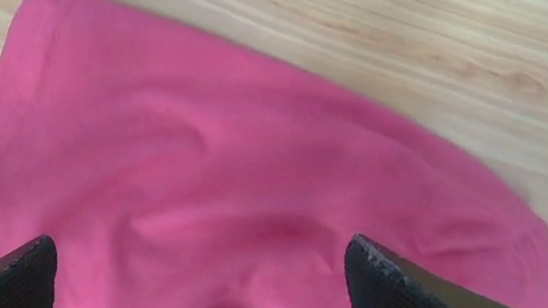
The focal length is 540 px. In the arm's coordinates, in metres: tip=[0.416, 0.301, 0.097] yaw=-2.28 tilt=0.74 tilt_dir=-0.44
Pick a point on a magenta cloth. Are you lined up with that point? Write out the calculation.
Magenta cloth: pixel (201, 177)
Going straight down, the gripper lands at: (241, 209)
Error right in the image ≈ -0.017 m
Error up in the image ≈ 0.011 m
Image right, in the arm's axes = (cos(yaw), sin(yaw)) = (cos(-2.28), sin(-2.28)) = (-0.651, -0.759)
Image up, in the arm's axes = (-sin(yaw), cos(yaw)) = (0.759, -0.651)
Move = error right × image right + error up × image up = -0.017 × (-0.651, -0.759) + 0.011 × (0.759, -0.651) = (0.019, 0.006) m
Target = tip + move = (0.416, 0.301) + (0.019, 0.006) = (0.435, 0.307) m
Length of the move = √(0.019² + 0.006²) = 0.01992 m
Lined up (within 0.02 m)? 0.01992 < 0.02, so yes
